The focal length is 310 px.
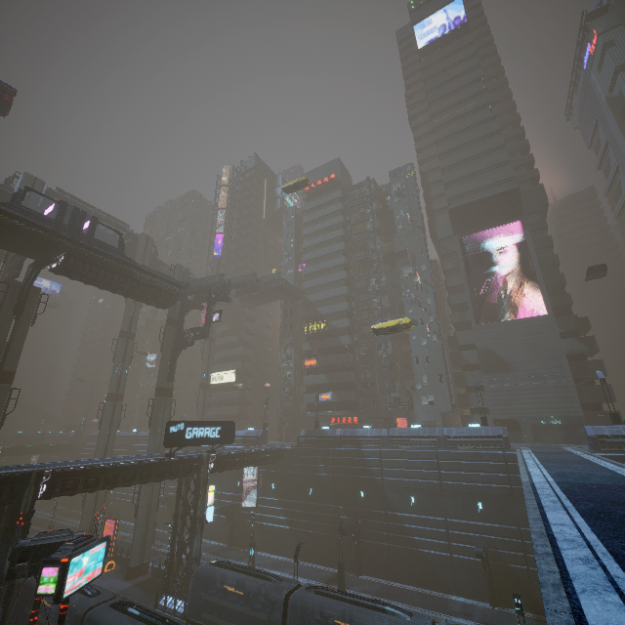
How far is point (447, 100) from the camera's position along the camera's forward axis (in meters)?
53.5

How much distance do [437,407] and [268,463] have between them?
24506mm

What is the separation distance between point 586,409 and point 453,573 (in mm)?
25377

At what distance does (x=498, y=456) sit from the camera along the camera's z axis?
1149 inches

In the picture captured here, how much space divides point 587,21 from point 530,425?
74.5 metres

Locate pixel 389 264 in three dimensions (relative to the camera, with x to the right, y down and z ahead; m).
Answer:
(14.22, -8.97, 57.97)

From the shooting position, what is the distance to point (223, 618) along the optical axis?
21875mm

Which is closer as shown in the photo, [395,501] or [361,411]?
[395,501]

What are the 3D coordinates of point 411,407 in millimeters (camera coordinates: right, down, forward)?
(14987, 14396, 47250)

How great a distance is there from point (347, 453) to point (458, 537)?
12.9m

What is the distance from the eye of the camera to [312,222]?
2517 inches

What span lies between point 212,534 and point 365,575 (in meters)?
22.5

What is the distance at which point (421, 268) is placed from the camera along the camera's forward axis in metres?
51.9

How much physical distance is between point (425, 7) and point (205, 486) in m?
85.4

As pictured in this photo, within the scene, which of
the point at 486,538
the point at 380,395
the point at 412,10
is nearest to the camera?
the point at 486,538

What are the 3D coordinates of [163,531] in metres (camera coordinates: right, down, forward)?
(-22.34, 32.89, 46.88)

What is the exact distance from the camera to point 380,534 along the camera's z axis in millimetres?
32312

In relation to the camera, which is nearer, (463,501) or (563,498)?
(563,498)

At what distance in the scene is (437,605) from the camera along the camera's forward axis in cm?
2644

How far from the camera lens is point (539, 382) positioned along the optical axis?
38.2m

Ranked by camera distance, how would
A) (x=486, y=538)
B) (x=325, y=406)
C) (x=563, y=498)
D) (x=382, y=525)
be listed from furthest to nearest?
(x=325, y=406) → (x=382, y=525) → (x=486, y=538) → (x=563, y=498)

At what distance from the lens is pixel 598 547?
571 centimetres
